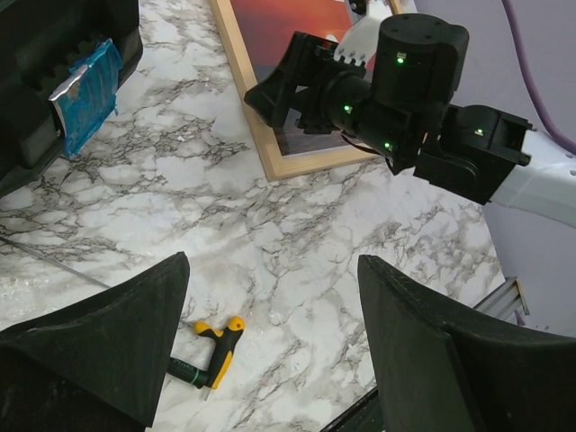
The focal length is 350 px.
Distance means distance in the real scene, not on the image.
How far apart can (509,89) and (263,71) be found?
0.542m

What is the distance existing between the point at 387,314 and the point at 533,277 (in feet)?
2.778

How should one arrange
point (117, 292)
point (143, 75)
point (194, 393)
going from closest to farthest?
point (117, 292) → point (194, 393) → point (143, 75)

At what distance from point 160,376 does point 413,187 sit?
2.029 ft

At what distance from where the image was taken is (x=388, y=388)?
0.109 meters

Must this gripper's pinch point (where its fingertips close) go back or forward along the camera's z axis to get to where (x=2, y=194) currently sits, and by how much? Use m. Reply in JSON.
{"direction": "forward", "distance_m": 0.078}

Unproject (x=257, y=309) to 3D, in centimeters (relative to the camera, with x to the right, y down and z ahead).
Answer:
(-4.0, 10.9, 43.1)

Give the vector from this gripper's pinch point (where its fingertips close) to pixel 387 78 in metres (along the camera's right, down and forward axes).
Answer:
(0.087, -0.136, 0.141)

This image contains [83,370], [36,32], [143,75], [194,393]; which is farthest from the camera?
[143,75]

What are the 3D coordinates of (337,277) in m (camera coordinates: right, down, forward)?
(0.069, 0.083, 0.513)

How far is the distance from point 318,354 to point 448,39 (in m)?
0.384

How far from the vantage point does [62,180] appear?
0.339m

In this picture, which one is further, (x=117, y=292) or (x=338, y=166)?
(x=338, y=166)

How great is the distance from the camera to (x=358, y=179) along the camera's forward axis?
0.578 metres

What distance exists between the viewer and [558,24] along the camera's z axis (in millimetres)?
642

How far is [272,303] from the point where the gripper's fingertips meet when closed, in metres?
0.307

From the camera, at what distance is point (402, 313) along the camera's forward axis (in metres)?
0.095

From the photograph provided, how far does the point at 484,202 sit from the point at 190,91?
35.3 cm

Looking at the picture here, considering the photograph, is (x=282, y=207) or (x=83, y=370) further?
(x=282, y=207)

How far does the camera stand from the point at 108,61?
0.252m

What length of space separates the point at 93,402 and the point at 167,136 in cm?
37.4

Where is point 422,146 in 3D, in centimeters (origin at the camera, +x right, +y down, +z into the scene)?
(11.7, -6.5, 31.0)

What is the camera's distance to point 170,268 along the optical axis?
12.5 centimetres

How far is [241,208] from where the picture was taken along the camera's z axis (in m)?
0.445

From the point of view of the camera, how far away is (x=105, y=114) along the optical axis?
30.1 centimetres

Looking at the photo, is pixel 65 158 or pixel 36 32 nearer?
pixel 36 32

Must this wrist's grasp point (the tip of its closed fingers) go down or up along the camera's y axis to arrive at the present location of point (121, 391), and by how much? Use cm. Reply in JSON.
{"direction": "down", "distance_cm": 2.4}
